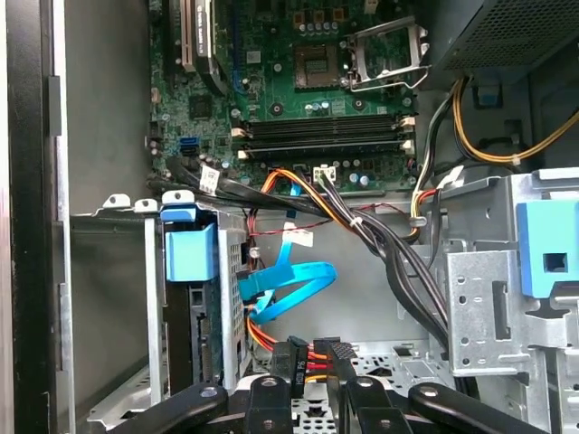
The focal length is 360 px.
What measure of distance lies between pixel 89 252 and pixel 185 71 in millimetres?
192

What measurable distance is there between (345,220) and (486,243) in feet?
0.317

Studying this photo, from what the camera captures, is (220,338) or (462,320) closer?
(462,320)

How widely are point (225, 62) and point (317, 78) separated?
84mm

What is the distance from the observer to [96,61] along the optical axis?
254 mm

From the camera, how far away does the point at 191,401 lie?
10.1 centimetres

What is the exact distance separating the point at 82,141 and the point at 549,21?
0.312 meters

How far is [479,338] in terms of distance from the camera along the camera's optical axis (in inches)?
6.84

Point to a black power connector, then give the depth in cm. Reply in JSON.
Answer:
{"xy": [299, 369], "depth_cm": 13.9}

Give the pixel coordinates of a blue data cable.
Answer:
(294, 283)

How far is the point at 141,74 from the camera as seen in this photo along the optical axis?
32.6 cm

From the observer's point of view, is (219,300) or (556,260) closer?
(556,260)

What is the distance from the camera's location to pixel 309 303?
34.0cm

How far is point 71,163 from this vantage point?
22.4 centimetres

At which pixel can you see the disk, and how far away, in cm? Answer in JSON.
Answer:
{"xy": [194, 316], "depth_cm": 19.2}

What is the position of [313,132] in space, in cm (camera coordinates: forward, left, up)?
(31.9, -2.3, 7.9)

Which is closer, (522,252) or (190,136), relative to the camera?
(522,252)

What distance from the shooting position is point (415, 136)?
12.00 inches

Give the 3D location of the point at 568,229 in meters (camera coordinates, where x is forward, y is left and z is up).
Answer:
(0.164, -0.130, -0.004)

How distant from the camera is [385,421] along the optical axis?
0.088 meters
